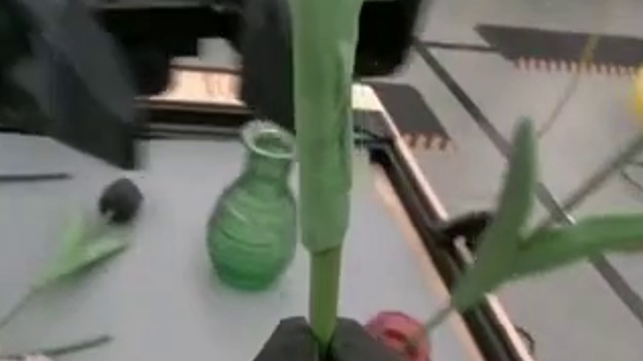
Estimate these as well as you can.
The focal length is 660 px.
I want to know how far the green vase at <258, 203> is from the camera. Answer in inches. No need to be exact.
20 inches

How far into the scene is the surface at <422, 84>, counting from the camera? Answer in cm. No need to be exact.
321 centimeters

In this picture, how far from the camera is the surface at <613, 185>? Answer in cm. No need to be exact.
280 centimeters

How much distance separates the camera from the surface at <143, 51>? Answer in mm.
197 millimeters

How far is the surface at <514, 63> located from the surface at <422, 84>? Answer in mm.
736 millimeters

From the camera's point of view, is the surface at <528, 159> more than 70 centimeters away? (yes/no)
no

